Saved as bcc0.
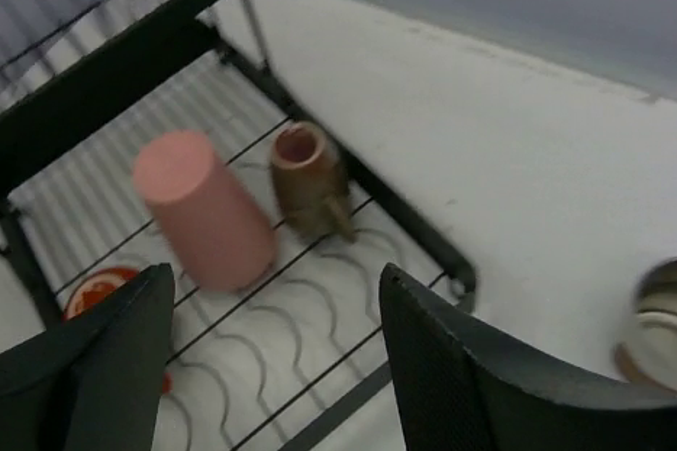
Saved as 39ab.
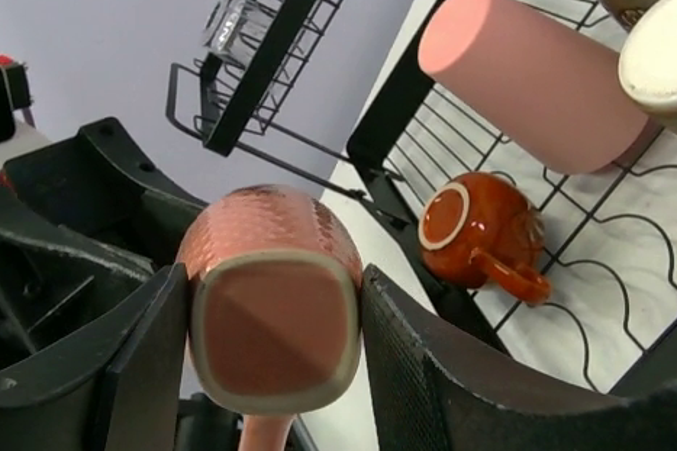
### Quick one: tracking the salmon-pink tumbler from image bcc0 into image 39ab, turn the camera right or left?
Right

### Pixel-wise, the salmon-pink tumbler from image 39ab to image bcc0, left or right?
Left

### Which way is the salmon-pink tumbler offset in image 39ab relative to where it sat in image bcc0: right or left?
Right

